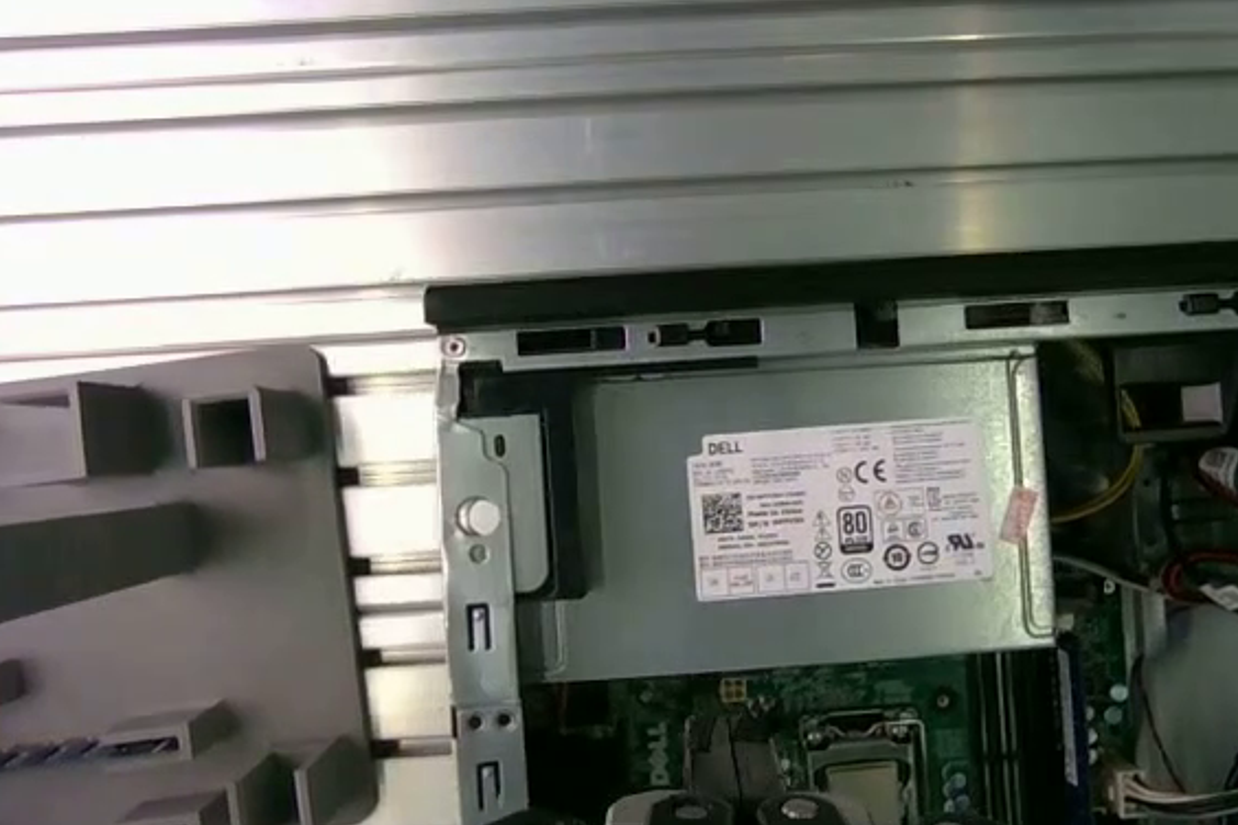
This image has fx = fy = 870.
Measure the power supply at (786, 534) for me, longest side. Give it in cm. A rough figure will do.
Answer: 12 cm
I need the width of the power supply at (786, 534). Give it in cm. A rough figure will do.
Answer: 8 cm
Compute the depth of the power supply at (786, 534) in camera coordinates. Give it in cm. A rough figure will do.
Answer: 22 cm
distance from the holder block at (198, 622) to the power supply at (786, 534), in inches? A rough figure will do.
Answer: 11 in
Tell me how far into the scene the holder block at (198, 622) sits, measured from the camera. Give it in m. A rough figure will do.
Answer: 0.37 m
